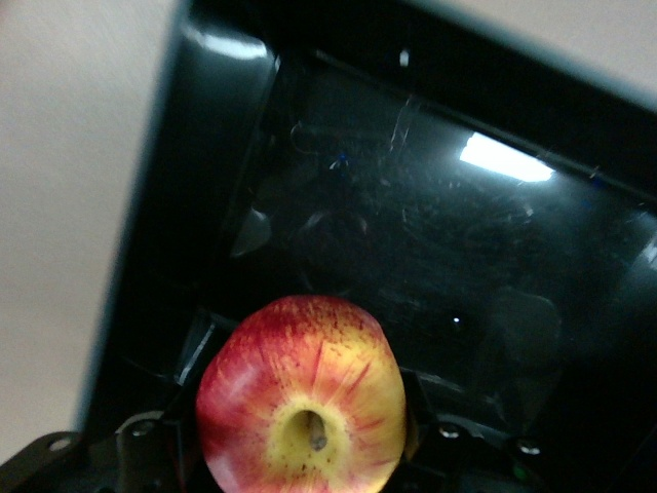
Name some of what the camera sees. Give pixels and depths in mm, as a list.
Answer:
- apple (299,401): 121 mm

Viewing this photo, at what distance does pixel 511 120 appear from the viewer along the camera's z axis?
0.186 metres

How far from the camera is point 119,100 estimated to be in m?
0.217

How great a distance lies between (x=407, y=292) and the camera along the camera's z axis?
0.236m

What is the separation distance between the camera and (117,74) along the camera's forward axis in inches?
8.41

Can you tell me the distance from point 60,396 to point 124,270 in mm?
199

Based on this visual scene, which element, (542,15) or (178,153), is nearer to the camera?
(178,153)

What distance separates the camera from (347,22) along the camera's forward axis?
0.468 ft

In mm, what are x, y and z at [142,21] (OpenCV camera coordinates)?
(-99, -120, 206)

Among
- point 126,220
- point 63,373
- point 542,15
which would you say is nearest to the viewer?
point 126,220

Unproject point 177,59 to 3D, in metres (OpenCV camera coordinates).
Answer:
(-0.046, -0.057, 0.118)

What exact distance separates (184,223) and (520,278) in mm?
186

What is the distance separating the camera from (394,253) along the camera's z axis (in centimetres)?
23.0

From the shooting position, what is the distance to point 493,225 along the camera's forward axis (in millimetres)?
223

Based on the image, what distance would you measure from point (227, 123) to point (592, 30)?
0.186 m

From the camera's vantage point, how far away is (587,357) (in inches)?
9.54

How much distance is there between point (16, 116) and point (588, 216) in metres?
0.325

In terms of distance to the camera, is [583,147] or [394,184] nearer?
[583,147]
